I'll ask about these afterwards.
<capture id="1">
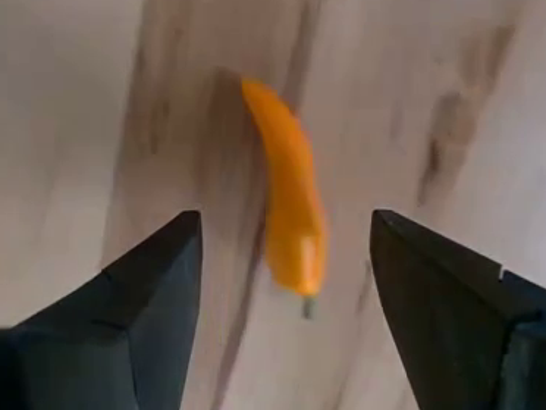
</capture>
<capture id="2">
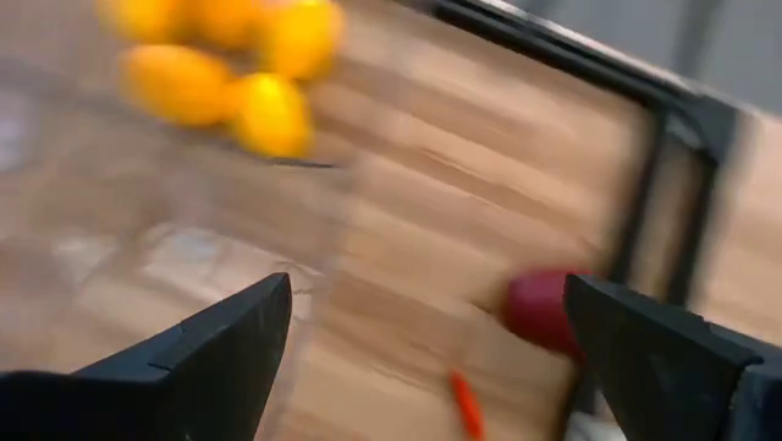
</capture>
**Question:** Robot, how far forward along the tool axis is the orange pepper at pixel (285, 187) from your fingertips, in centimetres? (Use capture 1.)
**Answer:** around 1.6 cm

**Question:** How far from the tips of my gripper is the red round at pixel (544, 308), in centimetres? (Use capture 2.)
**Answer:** around 21.5 cm

